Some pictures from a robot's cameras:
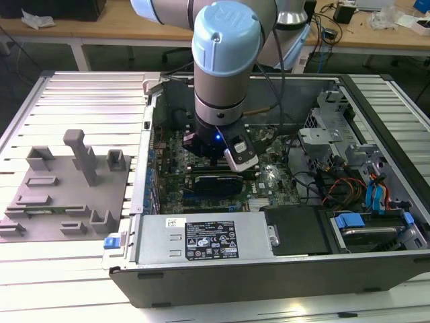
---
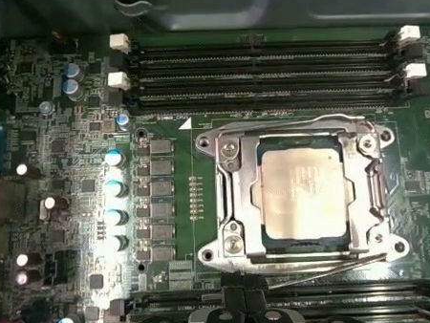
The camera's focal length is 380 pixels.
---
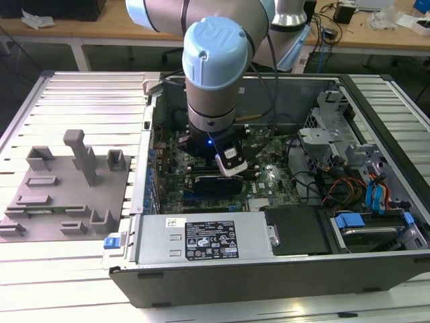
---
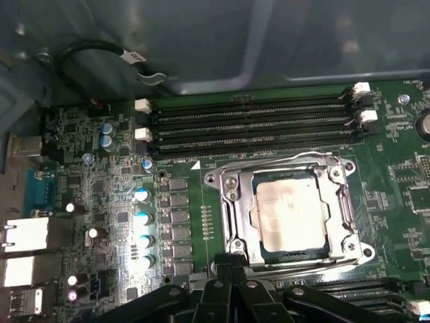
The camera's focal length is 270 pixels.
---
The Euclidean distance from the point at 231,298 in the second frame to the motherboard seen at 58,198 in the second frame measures 4.0 in.
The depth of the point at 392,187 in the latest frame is 7.1 in.
